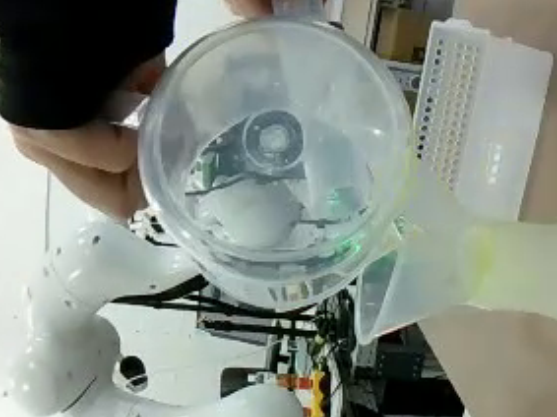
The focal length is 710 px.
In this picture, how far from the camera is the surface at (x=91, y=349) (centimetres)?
About 96.3 centimetres.

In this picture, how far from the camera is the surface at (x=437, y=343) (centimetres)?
About 89.4 centimetres.

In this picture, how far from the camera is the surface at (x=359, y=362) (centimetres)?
About 206.8 centimetres.

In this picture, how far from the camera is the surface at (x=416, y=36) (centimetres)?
About 356.6 centimetres.

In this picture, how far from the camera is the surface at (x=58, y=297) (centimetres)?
About 91.3 centimetres.

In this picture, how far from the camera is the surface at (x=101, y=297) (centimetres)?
About 92.3 centimetres.

